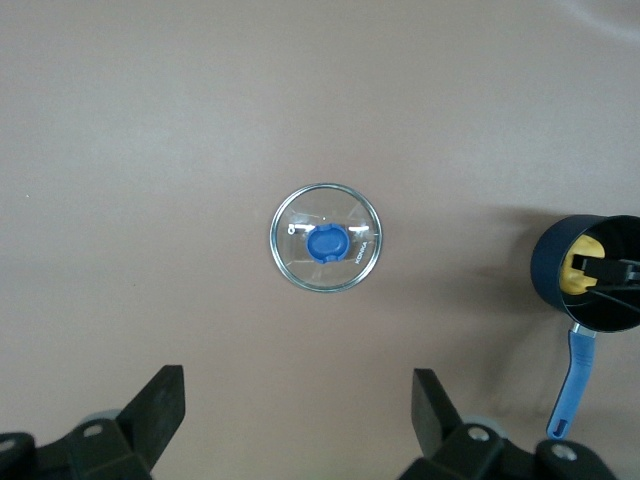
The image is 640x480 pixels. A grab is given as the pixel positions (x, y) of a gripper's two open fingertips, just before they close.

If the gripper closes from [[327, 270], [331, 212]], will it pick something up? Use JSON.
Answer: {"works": true}

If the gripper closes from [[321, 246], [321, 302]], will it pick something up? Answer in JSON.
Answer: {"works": false, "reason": "finger_hits_object"}

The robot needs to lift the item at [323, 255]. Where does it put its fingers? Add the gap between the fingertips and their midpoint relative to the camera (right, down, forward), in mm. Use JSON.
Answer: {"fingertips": [[300, 247], [353, 235]], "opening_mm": 82, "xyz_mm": [6, -5, 591]}

